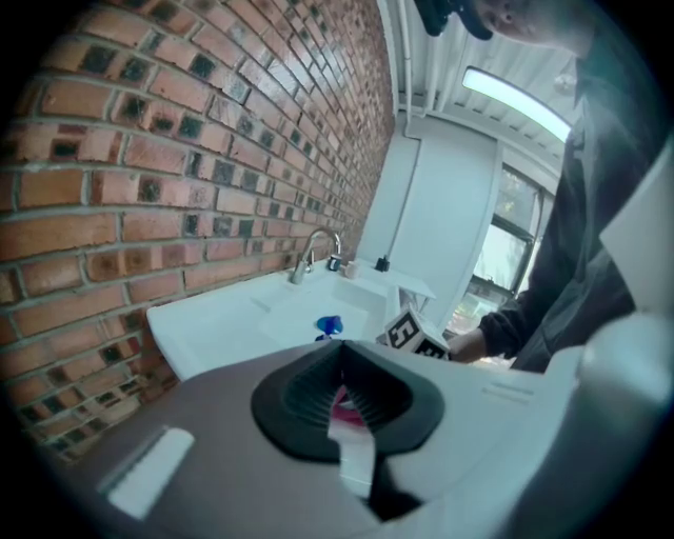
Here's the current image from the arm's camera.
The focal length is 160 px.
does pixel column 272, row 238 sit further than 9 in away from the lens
yes
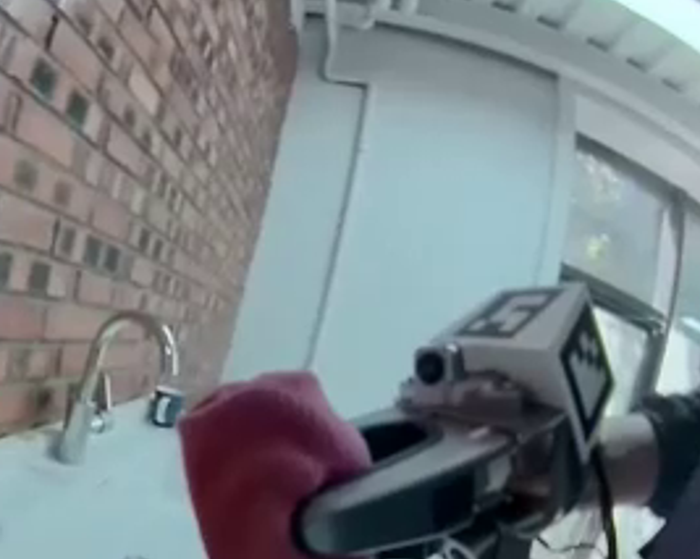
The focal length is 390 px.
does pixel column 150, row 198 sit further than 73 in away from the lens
no
